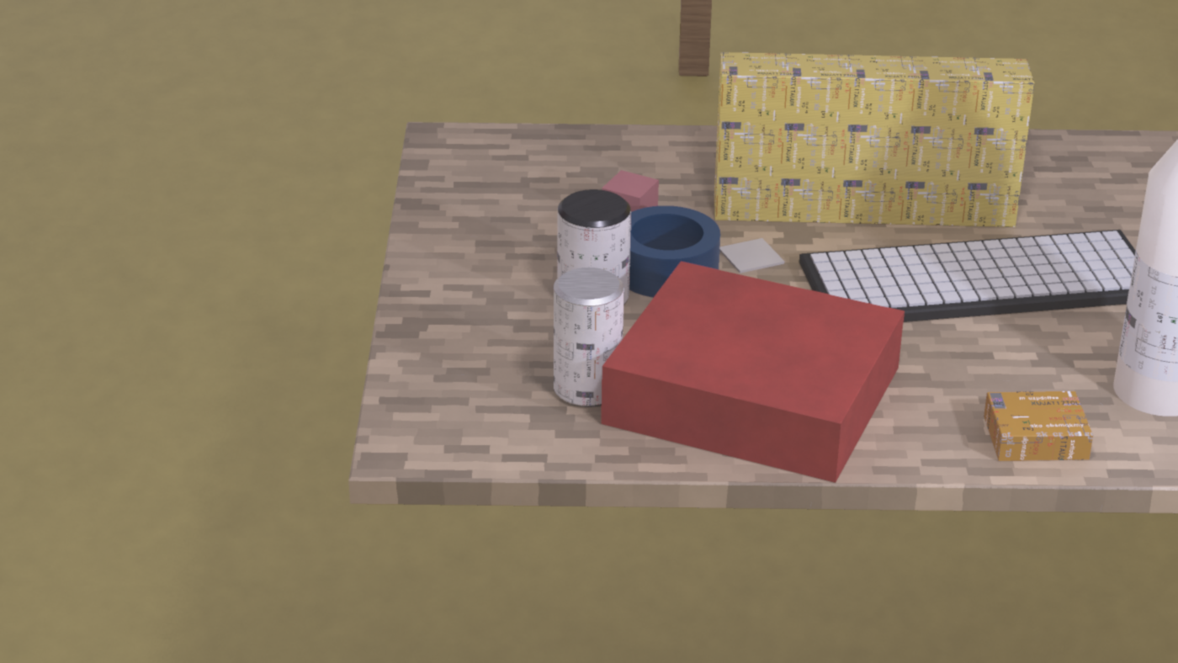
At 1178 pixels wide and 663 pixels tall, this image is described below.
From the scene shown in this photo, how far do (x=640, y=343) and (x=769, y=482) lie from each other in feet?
0.609

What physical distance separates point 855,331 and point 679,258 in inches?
9.17

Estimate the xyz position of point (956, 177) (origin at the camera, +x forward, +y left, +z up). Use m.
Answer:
(2.382, -0.397, 0.166)

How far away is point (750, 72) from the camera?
233.0 centimetres

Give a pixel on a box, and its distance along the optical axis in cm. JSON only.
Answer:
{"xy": [1037, 426], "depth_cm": 204.6}

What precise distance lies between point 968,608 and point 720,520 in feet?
1.212

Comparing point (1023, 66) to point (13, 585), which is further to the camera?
point (13, 585)

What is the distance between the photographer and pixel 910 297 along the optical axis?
2257 millimetres

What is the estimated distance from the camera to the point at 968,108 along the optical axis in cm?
233.7

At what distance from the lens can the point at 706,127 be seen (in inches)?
102.55

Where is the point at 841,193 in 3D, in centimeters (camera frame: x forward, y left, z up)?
(239.6, -27.5, 15.1)

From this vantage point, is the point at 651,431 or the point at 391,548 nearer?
the point at 651,431

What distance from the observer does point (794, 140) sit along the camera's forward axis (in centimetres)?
236.4

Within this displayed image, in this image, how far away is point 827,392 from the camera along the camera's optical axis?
2021mm

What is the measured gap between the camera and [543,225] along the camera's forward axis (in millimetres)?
2408

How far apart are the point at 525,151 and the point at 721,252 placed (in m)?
0.313

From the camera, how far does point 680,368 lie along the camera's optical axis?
205.1 centimetres

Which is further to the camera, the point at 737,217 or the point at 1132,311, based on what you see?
the point at 737,217
